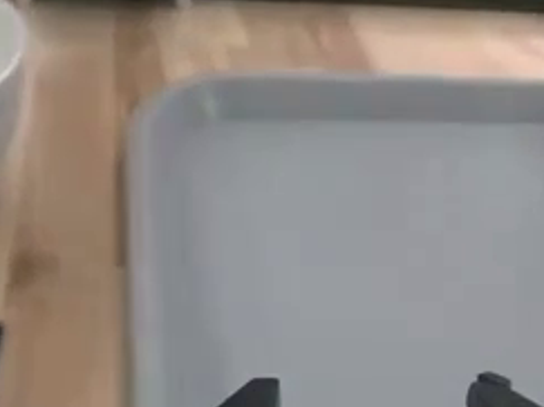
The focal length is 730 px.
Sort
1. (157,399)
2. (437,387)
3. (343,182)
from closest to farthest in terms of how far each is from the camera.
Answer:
1. (157,399)
2. (437,387)
3. (343,182)

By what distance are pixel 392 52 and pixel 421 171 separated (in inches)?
5.79

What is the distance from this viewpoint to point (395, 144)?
412mm

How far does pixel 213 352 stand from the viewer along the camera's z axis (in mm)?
279

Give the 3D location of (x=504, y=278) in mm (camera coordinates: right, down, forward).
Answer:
(107, 35, 331)

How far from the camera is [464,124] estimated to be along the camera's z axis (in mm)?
438

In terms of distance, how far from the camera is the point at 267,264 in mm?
322

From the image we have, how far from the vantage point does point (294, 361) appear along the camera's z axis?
27.9 cm

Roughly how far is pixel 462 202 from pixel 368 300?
9.6cm

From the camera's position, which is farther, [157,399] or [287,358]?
[287,358]

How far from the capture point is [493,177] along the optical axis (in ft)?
1.304

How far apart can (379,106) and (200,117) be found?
10.4 cm

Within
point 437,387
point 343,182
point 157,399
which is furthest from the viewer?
point 343,182

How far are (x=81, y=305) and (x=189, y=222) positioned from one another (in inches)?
2.64

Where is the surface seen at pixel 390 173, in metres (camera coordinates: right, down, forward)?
(0.063, -0.015, 0.389)

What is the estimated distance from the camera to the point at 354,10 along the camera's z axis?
1.845 ft

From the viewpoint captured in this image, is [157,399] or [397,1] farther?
[397,1]

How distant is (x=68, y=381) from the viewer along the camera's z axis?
26.4 cm

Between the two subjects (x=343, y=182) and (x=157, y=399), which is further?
(x=343, y=182)

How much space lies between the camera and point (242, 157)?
1.268 ft

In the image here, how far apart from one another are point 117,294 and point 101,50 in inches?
8.57

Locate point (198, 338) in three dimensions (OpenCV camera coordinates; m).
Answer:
(-0.029, 0.053, 0.284)

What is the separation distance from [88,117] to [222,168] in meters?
0.085
